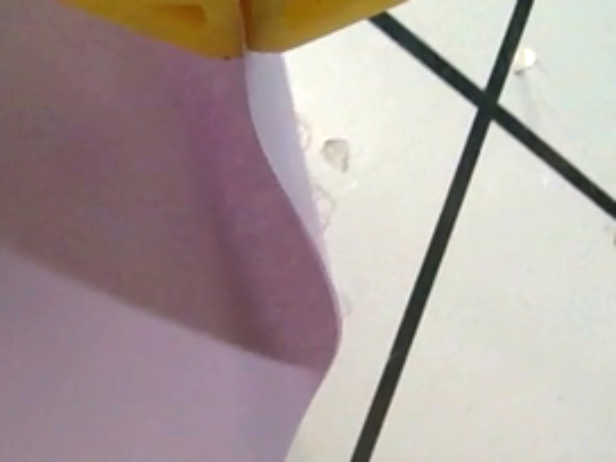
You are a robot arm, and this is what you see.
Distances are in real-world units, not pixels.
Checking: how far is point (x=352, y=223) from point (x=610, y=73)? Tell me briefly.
Just about 7.8cm.
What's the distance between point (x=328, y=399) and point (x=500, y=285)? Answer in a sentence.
That's roughly 4.5cm.
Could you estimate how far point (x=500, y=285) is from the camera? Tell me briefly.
Estimated at 16.0cm.
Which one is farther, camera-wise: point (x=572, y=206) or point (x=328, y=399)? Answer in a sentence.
It would be point (x=572, y=206).
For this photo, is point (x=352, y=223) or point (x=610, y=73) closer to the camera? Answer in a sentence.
The nearer one is point (x=352, y=223).
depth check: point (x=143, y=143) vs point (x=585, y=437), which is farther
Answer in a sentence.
Point (x=585, y=437) is deeper.
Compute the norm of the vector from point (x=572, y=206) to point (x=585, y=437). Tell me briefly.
approx 4.8cm
